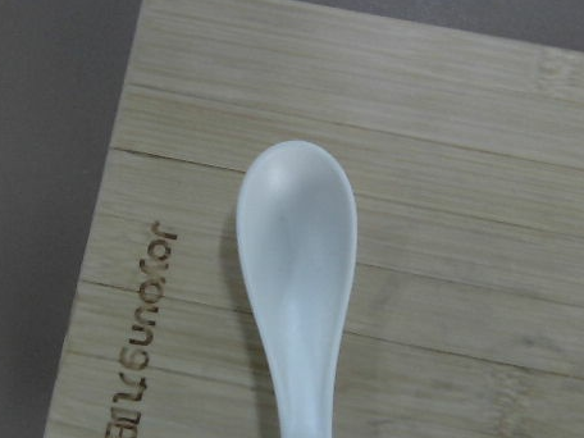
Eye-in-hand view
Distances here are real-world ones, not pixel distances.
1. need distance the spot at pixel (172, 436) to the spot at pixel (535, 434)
115 mm
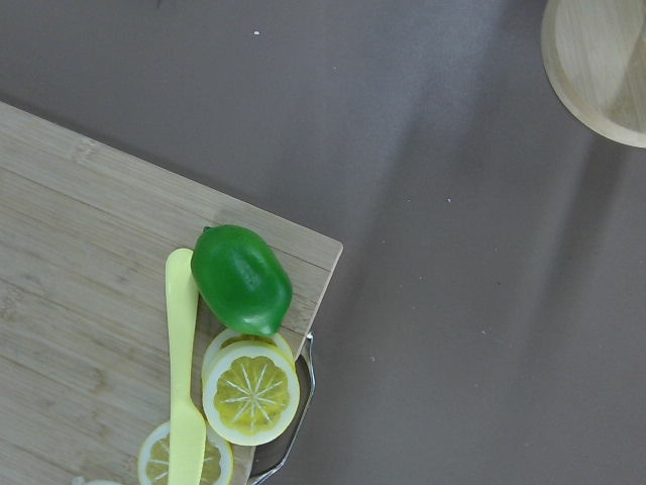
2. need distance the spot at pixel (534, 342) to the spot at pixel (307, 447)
166 mm
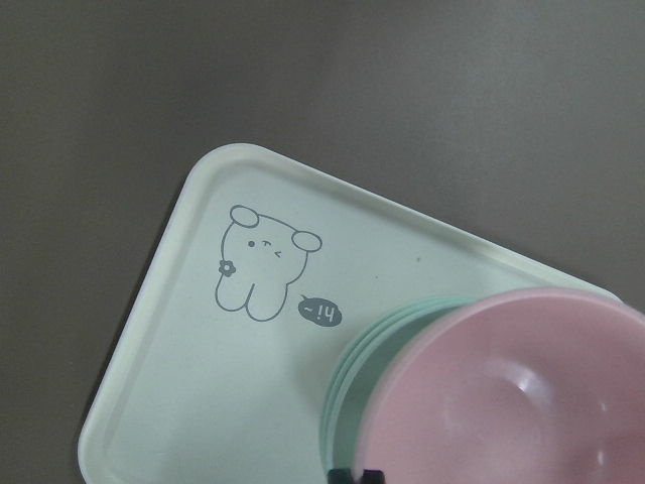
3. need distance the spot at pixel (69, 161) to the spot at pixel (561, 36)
332 mm
